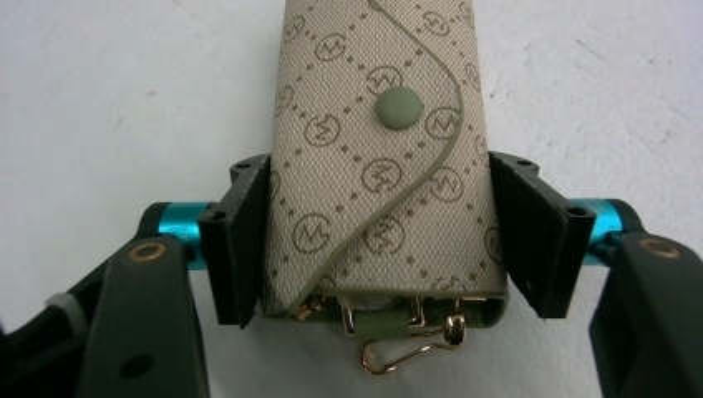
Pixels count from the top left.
[request] Has the green snap button located at (398, 106) got more than 0.04 meters of space between it and the camera?
[reply] Yep.
[request] How far off is the spot at (591, 284) from whoever took this picture? Give it in m.
[reply] 0.101 meters.
[request] What distance is the spot at (387, 35) from the camera at? Give it in m.
[reply] 0.087 meters.
[request] The spot at (140, 35) is how far from the camera? Give it in m.
[reply] 0.131 meters.
[request] Estimate how far from the lens the spot at (552, 67) is. Give it in m.
[reply] 0.128 meters.
